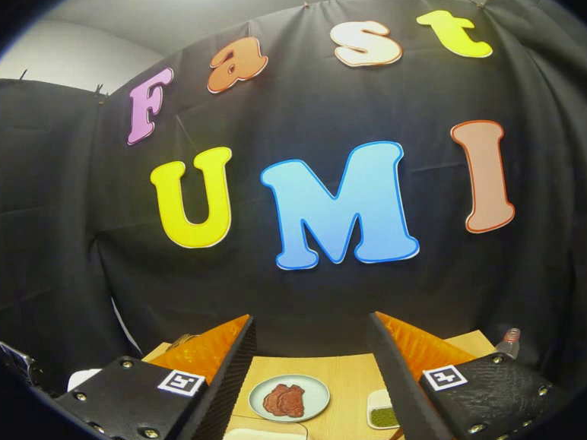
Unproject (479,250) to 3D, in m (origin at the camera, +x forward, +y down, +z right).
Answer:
(0.449, 0.085, 0.438)

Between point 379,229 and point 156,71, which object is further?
point 156,71

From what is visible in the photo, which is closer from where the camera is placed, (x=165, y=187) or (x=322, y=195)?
(x=322, y=195)

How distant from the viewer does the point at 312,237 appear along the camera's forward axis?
0.56m

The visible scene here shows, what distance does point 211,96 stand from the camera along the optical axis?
62.0 centimetres

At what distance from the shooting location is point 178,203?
65.4 centimetres

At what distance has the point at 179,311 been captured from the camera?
702 mm

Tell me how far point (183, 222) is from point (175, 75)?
60.4 cm

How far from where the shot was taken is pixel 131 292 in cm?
75.7

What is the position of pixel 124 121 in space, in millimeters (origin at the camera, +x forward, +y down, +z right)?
(718, -438, -685)

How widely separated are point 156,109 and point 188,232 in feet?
1.68

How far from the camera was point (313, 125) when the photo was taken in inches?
21.34

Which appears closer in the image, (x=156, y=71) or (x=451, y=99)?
(x=451, y=99)

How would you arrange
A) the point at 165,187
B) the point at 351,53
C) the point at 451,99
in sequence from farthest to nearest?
1. the point at 165,187
2. the point at 351,53
3. the point at 451,99

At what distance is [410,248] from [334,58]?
1.942 feet

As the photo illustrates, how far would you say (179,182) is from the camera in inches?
25.63

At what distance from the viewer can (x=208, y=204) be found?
636mm

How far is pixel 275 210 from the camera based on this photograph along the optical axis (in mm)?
587

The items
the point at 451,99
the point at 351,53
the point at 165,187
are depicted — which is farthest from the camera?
the point at 165,187

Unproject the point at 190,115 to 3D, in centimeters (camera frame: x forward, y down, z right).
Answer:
(63.9, -36.0, -32.3)

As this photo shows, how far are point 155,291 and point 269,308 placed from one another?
42.8 cm

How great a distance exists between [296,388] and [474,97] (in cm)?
94.6

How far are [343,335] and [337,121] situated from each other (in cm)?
61.8
